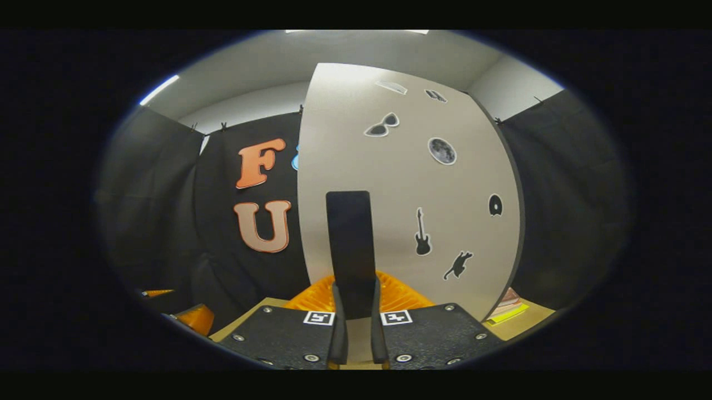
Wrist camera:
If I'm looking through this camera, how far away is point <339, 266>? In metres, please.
0.118 metres.

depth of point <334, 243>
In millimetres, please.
119 millimetres.

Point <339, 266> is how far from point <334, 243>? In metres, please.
0.021 metres.

